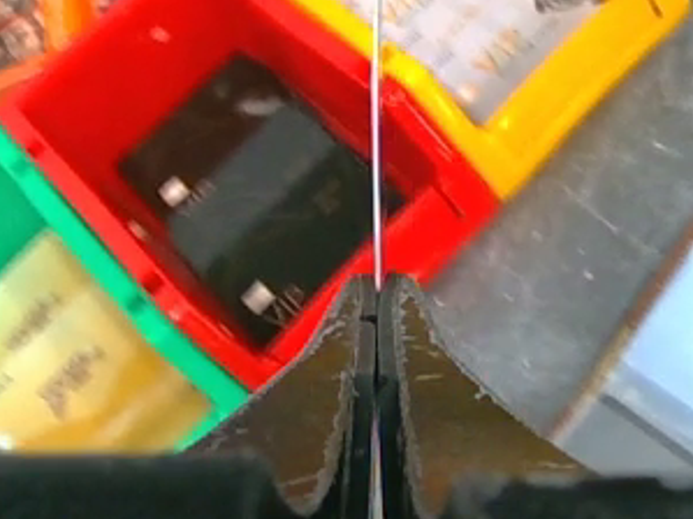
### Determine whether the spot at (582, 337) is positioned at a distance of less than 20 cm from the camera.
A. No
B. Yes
A

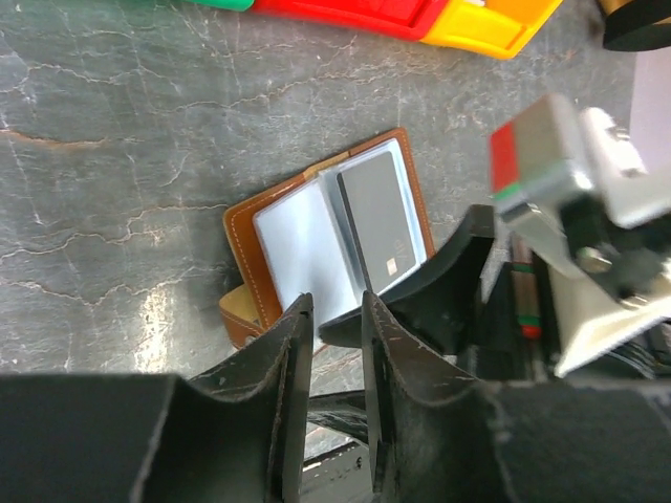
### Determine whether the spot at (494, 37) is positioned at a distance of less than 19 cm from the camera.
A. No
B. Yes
A

